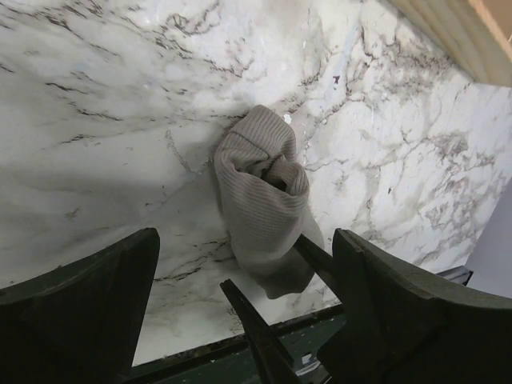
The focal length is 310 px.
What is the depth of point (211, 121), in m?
0.165
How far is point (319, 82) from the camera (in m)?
0.199
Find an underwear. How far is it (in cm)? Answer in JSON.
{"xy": [264, 217], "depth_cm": 15.1}
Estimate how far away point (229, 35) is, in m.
0.152
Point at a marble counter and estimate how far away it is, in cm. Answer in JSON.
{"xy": [97, 120], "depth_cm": 13.2}
